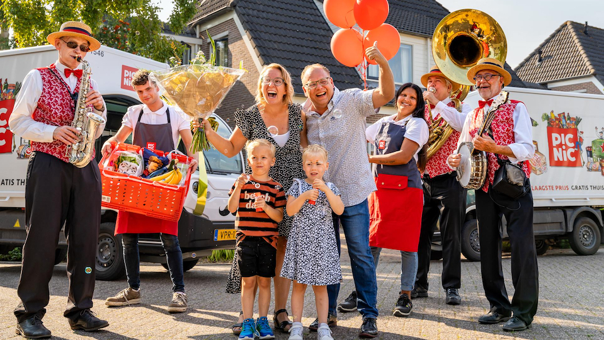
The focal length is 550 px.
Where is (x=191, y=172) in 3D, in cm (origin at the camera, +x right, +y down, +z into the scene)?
(-102, 3, 509)

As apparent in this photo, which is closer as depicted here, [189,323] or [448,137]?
[189,323]

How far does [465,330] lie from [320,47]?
1389cm

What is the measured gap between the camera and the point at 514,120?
178 inches

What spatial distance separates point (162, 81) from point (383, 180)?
2221 mm

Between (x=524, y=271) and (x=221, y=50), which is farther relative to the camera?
(x=221, y=50)

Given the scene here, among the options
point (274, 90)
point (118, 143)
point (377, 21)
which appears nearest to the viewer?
point (274, 90)

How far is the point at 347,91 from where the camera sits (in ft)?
14.6

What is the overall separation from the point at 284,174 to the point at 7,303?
327 centimetres

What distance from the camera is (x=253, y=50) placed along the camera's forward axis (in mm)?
16422

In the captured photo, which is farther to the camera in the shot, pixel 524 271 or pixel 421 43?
pixel 421 43

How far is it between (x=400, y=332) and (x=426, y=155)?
194 cm

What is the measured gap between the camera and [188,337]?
424 centimetres

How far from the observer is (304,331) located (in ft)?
14.6

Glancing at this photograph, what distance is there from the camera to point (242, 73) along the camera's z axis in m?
4.13

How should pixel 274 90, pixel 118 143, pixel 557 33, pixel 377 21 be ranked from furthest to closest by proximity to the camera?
1. pixel 557 33
2. pixel 377 21
3. pixel 118 143
4. pixel 274 90

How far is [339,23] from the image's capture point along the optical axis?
6996 mm

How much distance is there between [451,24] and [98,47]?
3.72m

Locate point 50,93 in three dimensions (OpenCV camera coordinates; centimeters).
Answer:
(-193, -59, 426)

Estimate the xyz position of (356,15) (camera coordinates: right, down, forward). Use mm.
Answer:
(650, -1854, 6652)

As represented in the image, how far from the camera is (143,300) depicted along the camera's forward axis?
18.7 ft

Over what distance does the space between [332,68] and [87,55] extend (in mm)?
10880

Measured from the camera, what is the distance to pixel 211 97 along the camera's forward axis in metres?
4.01
